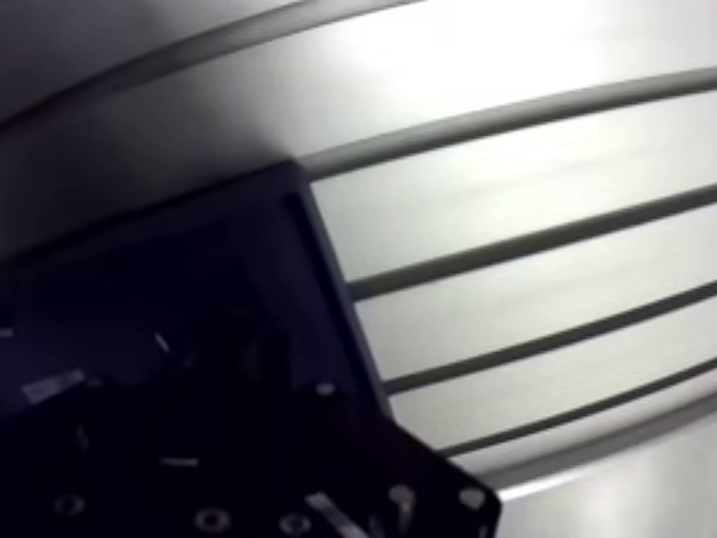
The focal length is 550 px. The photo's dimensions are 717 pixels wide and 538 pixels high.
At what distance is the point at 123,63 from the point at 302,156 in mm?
69

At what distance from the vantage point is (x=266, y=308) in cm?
19.5

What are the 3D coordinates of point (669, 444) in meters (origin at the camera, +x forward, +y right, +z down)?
(0.253, 0.170, 0.094)

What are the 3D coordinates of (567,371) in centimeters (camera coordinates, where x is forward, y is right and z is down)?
(23.3, 9.5, 4.6)

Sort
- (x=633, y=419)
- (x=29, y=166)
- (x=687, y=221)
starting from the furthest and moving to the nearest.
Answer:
(x=633, y=419), (x=687, y=221), (x=29, y=166)

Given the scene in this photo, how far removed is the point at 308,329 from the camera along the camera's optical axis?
0.201m

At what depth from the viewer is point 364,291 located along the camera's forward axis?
0.682 ft

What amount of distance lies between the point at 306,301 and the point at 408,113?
0.074 meters

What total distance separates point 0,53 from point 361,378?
7.13 inches

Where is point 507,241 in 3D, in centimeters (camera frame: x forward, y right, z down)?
(20.5, 5.7, -1.1)

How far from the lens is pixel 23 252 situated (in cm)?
18.4

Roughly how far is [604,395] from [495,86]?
0.159m

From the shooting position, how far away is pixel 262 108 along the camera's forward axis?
0.557 ft

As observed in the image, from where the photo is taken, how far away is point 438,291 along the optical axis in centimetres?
20.8

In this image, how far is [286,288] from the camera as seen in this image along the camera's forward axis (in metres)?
0.192

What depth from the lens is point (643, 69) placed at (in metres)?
0.171

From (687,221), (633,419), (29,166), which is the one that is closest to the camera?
(29,166)

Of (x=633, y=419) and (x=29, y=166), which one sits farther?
(x=633, y=419)

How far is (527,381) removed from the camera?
234 millimetres

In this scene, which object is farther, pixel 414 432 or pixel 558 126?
pixel 414 432

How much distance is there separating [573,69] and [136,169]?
0.505 ft

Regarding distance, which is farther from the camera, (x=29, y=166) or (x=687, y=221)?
(x=687, y=221)

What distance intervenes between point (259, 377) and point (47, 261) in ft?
0.322
